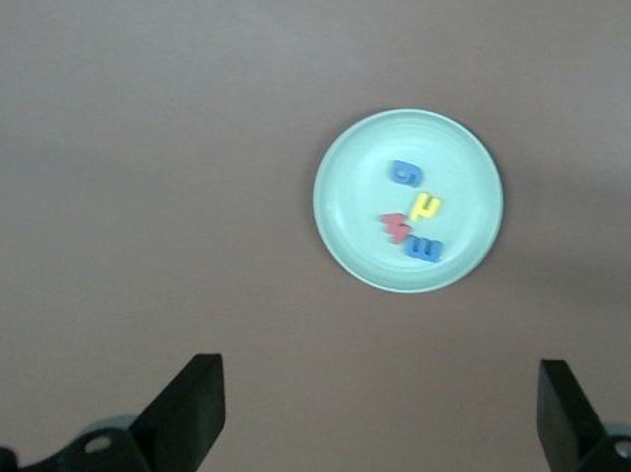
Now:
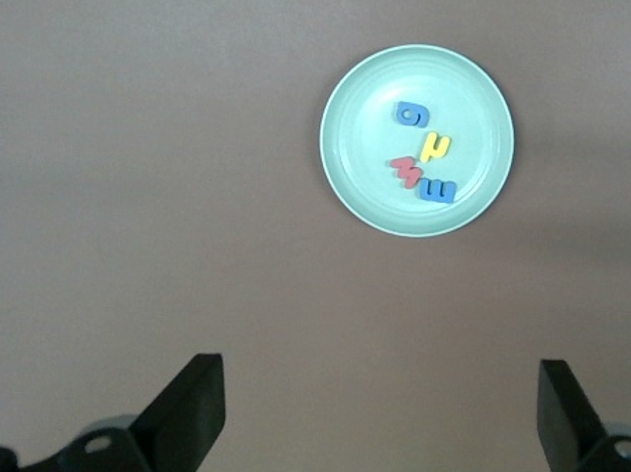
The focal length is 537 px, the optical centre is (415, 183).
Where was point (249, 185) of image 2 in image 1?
[240, 226]
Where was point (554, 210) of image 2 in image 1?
[534, 277]
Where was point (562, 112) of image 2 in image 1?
[550, 184]
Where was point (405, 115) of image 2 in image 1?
[399, 173]
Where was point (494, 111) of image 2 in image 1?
[485, 178]
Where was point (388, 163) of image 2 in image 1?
[379, 218]
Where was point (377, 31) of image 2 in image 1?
[380, 91]
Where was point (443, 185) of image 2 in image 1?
[430, 244]
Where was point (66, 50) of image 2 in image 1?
[78, 79]
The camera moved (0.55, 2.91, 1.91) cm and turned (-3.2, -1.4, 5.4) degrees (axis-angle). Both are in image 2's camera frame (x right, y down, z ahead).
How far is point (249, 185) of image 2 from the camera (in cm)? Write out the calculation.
In image 1: (240, 226)
Lens distortion: small
Corrected for the turn = (240, 226) rotated by (3.2, 1.4, -5.4) degrees = (258, 211)
Disparity in y = 211 − 185 = 26 px
Pixels from centre = 211 − 183 = 28 px
Depth = (focal length × move down − pixels from centre × move ahead) / disparity = (537 × 2.91 − 28 × 1.91) / 26 = (1562.67 − 53.48) / 26 = 1509.19 / 26 = 58.0 cm
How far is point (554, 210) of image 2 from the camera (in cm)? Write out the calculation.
In image 1: (534, 277)
Lens distortion: small
Corrected for the turn = (534, 277) rotated by (3.2, 1.4, -5.4) degrees = (554, 235)
Disparity in y = 235 − 210 = 25 px
Pixels from centre = 235 − 183 = 52 px
Depth = (focal length × move down − pixels from centre × move ahead) / disparity = (537 × 2.91 − 52 × 1.91) / 25 = (1562.67 − 99.32) / 25 = 1463.35 / 25 = 58.5 cm
